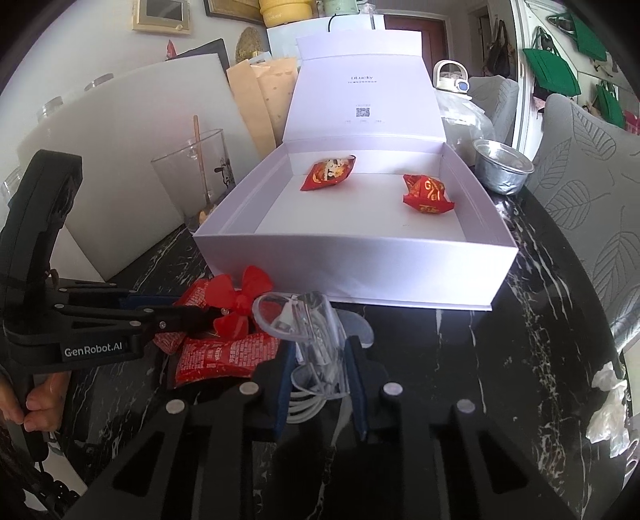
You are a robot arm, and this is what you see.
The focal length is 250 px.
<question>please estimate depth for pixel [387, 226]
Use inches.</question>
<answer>~8.9 inches</answer>
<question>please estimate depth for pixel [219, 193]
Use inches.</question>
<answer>~9.2 inches</answer>
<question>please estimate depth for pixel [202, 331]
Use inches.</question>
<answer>~6.3 inches</answer>
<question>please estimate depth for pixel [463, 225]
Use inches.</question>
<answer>~8.1 inches</answer>
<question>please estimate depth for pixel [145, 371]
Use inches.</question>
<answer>~6.0 inches</answer>
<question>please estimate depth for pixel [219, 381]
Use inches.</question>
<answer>~5.7 inches</answer>
